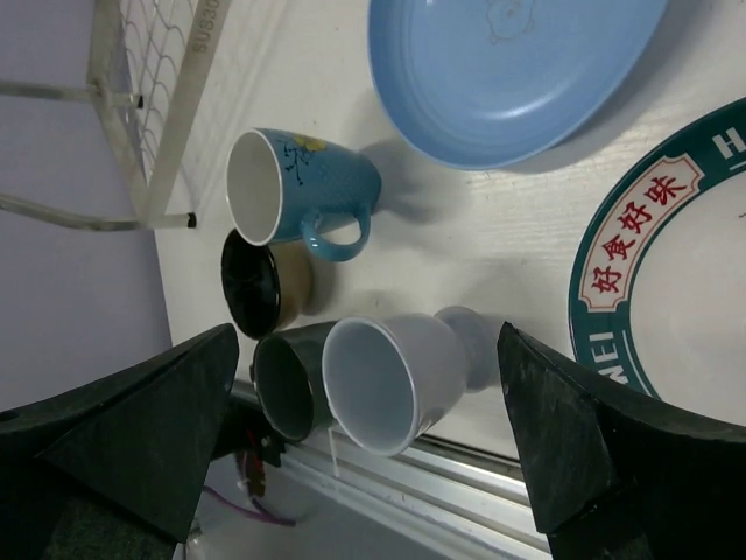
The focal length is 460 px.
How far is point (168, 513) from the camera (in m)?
0.102
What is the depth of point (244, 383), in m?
0.624
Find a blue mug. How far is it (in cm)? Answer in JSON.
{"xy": [296, 186], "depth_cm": 30.5}
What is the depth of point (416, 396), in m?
0.248
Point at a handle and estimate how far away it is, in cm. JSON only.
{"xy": [332, 251], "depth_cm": 30.8}
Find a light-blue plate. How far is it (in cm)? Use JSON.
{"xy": [485, 82], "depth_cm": 28.9}
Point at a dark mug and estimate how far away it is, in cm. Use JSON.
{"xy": [288, 382], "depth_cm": 41.1}
